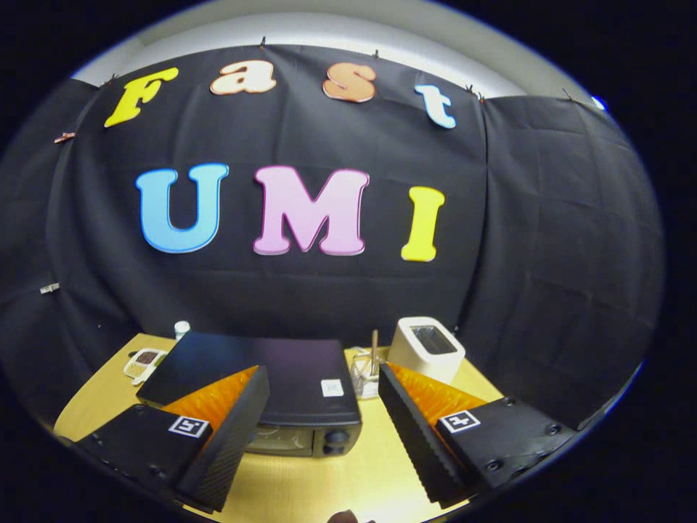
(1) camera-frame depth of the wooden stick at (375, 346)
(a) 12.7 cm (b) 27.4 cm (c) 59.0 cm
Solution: c
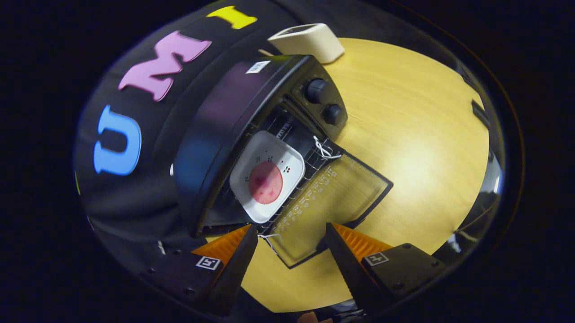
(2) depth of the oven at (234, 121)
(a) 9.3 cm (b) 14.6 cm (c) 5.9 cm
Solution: b
